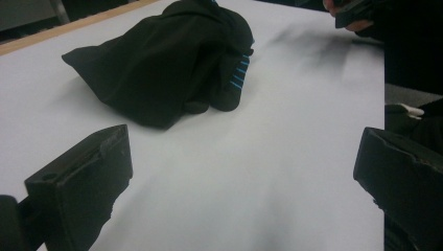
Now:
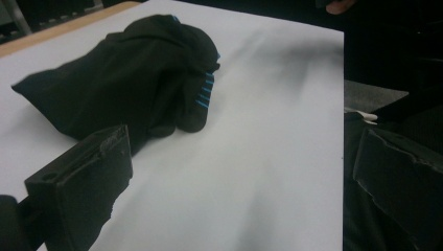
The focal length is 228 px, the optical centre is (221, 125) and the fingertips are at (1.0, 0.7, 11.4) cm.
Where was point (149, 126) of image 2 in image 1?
[185, 100]
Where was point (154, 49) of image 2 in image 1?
[193, 25]
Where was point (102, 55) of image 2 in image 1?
[144, 31]
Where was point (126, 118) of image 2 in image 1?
[164, 91]
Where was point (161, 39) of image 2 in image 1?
[200, 15]
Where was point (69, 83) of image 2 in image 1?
[112, 55]
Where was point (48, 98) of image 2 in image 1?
[93, 70]
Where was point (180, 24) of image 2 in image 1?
[218, 6]
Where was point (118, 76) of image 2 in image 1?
[158, 49]
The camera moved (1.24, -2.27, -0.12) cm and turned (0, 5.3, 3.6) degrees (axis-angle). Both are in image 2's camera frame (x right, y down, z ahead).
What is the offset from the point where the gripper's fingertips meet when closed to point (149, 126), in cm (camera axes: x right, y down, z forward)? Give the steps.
Same point in image 1: (185, 100)
Lens distortion: small
Without the rotation = (185, 100) rotated by (0, -5.3, -3.6) degrees = (161, 103)
Disparity in y = 103 - 126 = -23 px
Pixels from centre = 103 - 125 = -22 px
Depth = (focal length * move down - pixels from centre * move ahead) / disparity = (228 * (-2.27) - (-22) * (-0.12)) / (-23) = (-517.56 - 2.64) / (-23) = -520.2 / (-23) = 22.6 cm
Right of the camera = (x - centre x) * depth / focal length = (149 - 221) * 22.6 / 228 = -7.1 cm
Down from the camera = (y - centre y) * depth / focal length = (126 - 125) * 22.6 / 228 = 0.1 cm
Offset = (right, down, depth) - fingertips = (-7.1, 0.1, 22.6) - (1.0, 0.7, 11.4) = (-8.1, -0.6, 11.2) cm
Between the fingers? no
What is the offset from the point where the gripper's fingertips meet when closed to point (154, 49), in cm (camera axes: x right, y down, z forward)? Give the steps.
Same point in image 1: (193, 25)
Lens distortion: small
Without the rotation = (193, 25) rotated by (0, -5.3, -3.6) degrees = (165, 26)
Disparity in y = 26 - 49 = -23 px
Pixels from centre = 26 - 125 = -99 px
Depth = (focal length * move down - pixels from centre * move ahead) / disparity = (228 * (-2.27) - (-99) * (-0.12)) / (-23) = (-517.56 - 11.88) / (-23) = -529.44 / (-23) = 23.0 cm
Right of the camera = (x - centre x) * depth / focal length = (154 - 221) * 23.0 / 228 = -6.8 cm
Down from the camera = (y - centre y) * depth / focal length = (49 - 125) * 23.0 / 228 = -7.7 cm
Offset = (right, down, depth) - fingertips = (-6.8, -7.7, 23.0) - (1.0, 0.7, 11.4) = (-7.8, -8.4, 11.6) cm
Between the fingers? no
